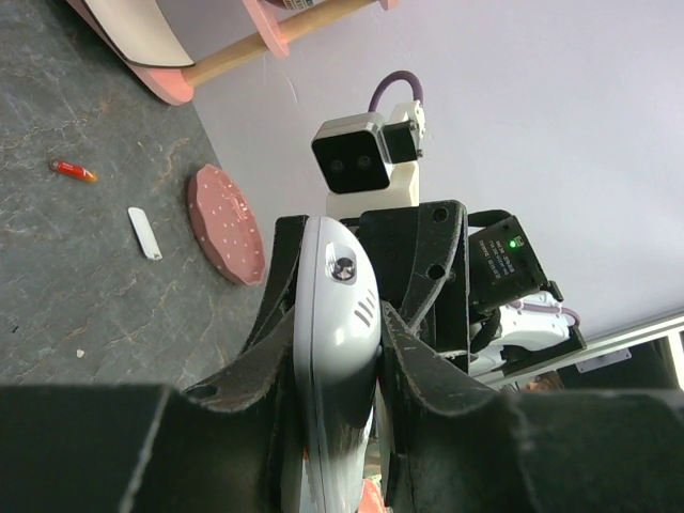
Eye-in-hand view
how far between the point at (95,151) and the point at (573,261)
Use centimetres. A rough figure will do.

Roughly 80 centimetres.

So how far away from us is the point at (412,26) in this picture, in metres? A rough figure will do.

It's 0.70 metres away.

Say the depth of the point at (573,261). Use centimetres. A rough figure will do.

Close to 80 centimetres.

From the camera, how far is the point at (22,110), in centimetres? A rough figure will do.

Its depth is about 35 centimetres.

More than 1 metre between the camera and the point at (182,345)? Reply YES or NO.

NO

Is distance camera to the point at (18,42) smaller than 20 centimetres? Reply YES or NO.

NO

